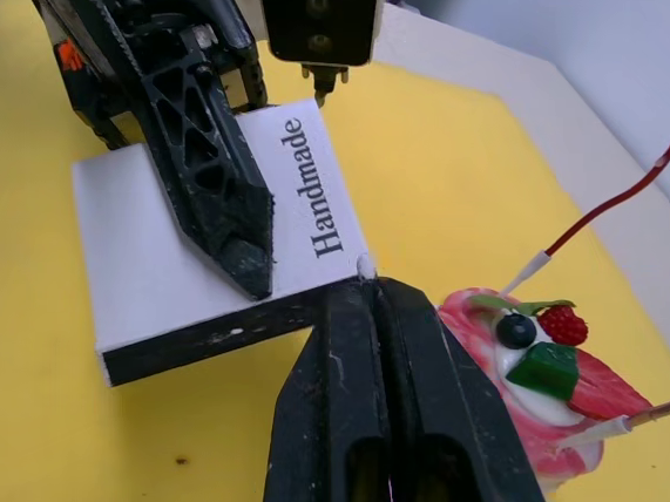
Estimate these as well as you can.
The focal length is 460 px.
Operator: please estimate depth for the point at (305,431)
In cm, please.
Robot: 6 cm
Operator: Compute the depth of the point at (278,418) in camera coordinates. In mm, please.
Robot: 64 mm
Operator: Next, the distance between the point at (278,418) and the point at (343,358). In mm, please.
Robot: 13 mm
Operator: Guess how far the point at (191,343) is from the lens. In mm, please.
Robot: 128 mm
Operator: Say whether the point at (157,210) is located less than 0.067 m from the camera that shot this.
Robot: no
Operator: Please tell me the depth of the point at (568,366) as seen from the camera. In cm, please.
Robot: 16 cm
